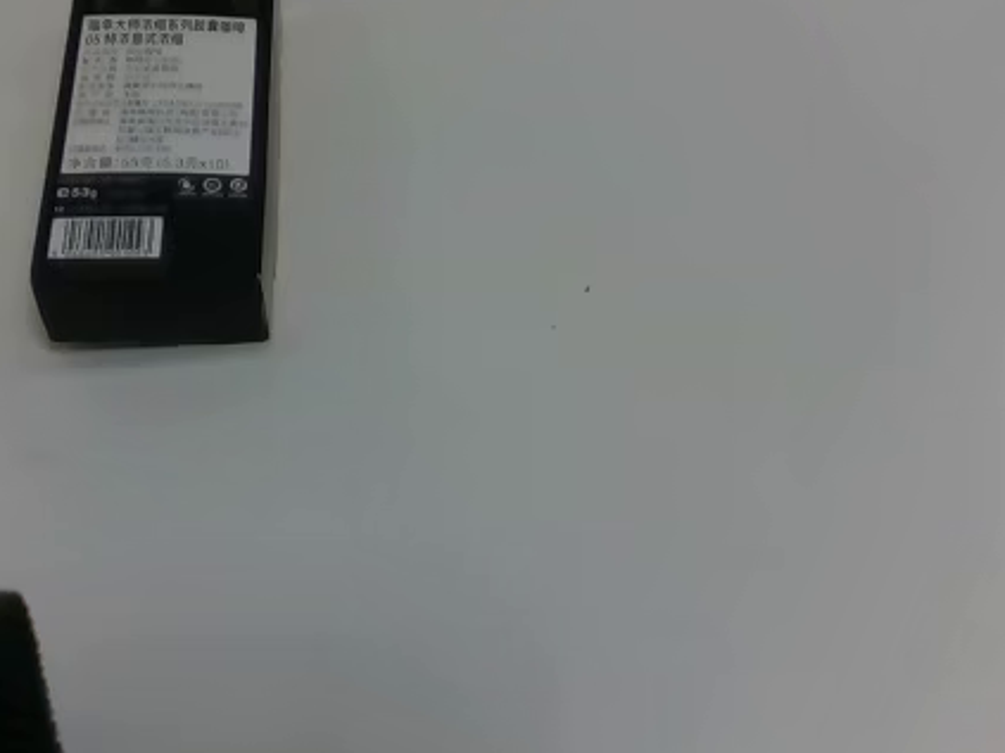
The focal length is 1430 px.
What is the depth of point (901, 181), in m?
0.482
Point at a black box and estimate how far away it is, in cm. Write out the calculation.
Pixel: (162, 143)
Endpoints: (53, 141), (271, 149)
Size in pixels = √((271 - 53)² + (149 - 141)²) = 218 px
Physical size ≈ 6.8 cm
Distance = focal length · physical size / size in pixels = 1430 · 6.8 / 218 = 44.6 cm
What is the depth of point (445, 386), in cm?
44.3
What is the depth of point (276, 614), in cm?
40.1
